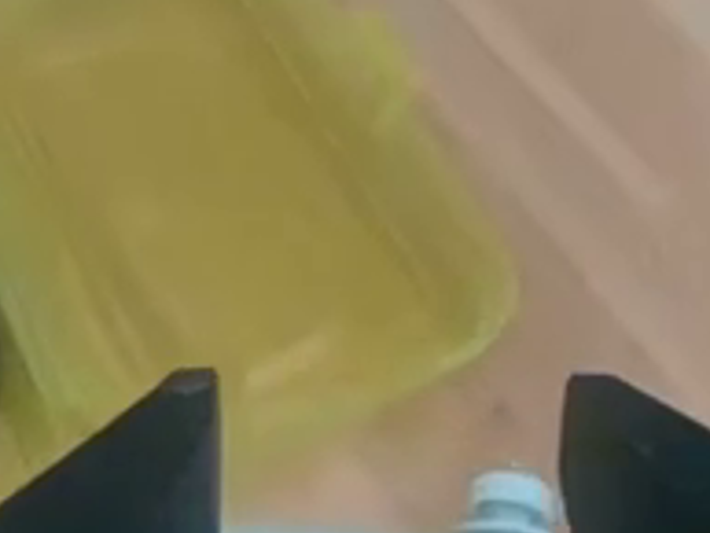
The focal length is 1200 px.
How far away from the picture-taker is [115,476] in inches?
3.25

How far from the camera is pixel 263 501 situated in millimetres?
359

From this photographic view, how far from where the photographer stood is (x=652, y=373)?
0.384 m

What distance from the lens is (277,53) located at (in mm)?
435

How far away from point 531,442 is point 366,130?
0.402 ft

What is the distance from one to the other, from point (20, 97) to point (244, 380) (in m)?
0.137

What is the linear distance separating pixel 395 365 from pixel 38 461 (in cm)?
11.4

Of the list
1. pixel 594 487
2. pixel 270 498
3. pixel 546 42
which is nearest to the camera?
pixel 594 487

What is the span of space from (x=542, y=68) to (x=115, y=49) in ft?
0.511

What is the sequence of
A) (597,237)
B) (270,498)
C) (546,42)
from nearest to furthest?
1. (270,498)
2. (597,237)
3. (546,42)

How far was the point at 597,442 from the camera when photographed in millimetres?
97

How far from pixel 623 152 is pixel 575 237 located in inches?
1.53

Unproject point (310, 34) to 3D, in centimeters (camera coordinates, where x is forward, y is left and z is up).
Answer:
(43.6, 1.7, 8.5)

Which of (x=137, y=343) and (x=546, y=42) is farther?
(x=546, y=42)

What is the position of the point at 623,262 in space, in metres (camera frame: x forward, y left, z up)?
(0.401, -0.088, 0.001)

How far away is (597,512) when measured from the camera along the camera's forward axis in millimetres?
98

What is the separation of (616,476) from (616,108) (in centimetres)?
35.0

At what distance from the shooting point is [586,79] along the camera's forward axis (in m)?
0.434

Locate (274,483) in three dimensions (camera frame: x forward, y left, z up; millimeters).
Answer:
(362, 25, -65)

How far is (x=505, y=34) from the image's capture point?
0.442 metres

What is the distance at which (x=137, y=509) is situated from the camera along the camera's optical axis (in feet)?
0.255

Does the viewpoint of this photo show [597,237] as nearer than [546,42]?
Yes
